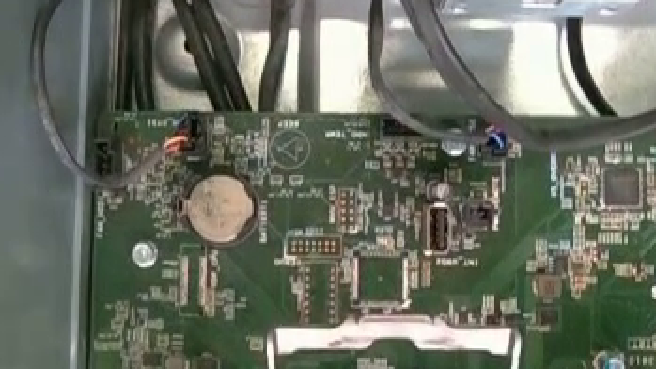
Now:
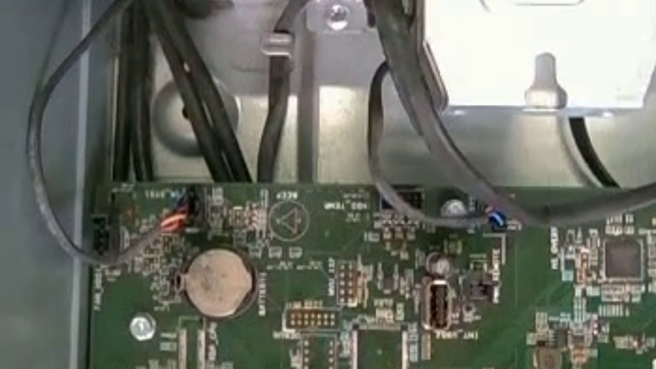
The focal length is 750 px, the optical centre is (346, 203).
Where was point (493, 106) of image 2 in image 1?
[492, 0]
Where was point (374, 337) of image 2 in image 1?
[375, 264]
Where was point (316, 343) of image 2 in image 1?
[317, 270]
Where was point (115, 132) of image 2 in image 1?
[117, 65]
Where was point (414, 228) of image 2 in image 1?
[414, 156]
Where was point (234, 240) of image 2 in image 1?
[235, 168]
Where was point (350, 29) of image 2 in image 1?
out of view
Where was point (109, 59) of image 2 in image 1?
out of view
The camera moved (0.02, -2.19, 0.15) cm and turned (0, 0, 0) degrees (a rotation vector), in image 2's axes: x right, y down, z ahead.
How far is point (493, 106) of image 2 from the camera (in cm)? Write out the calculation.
In image 1: (492, 0)
Lens distortion: small
With the camera's turn undone = (492, 0) rotated by (0, 0, 0) degrees = (492, 0)
Shift in y = 0 − 106 = -106 px
Pixels from centre = 0 − 203 = -203 px
Depth = (focal length × move down − pixels from centre × move ahead) / shift = (750 × (-2.19) − (-203) × 0.15) / (-106) = (-1642.5 − (-30.45)) / (-106) = -1612.05 / (-106) = 15.2 cm
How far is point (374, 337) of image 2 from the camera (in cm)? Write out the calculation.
In image 1: (375, 264)
Lens distortion: small
With the camera's turn undone = (375, 264) rotated by (0, 0, 0) degrees = (375, 264)
Shift in y = 264 − 337 = -73 px
Pixels from centre = 264 − 203 = 61 px
Depth = (focal length × move down − pixels from centre × move ahead) / shift = (750 × (-2.19) − 61 × 0.15) / (-73) = (-1642.5 − 9.15) / (-73) = -1651.65 / (-73) = 22.6 cm
